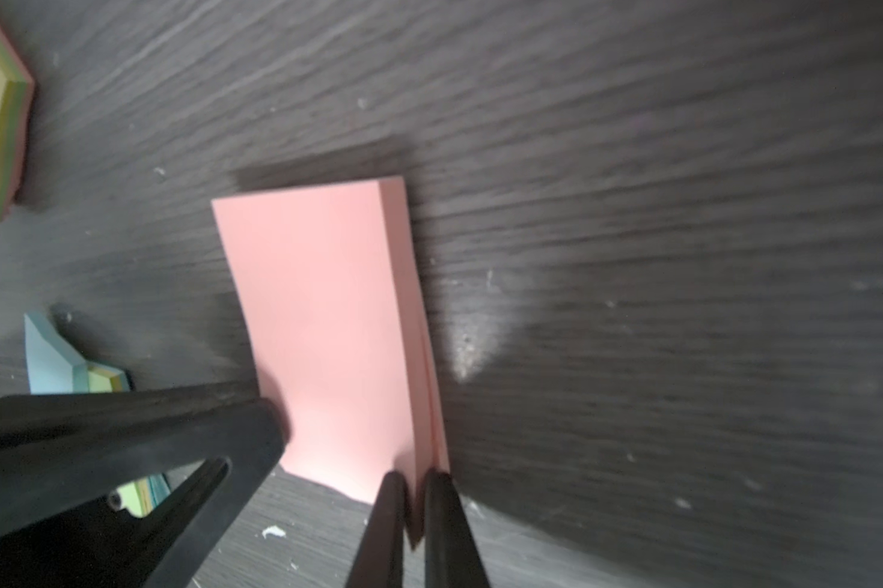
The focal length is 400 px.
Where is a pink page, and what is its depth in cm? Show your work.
Location: (318, 246)
Opposite edges: (307, 187), (358, 500)
Span in pixels = sqrt((358 - 307)**2 + (500 - 187)**2) = 317 px
True span ~ 7.4 cm
Depth = focal length * true span / span in pixels = 400 * 7.4 / 317 = 9.3 cm
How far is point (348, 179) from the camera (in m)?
0.086
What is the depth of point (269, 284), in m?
0.097
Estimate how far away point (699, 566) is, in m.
0.074
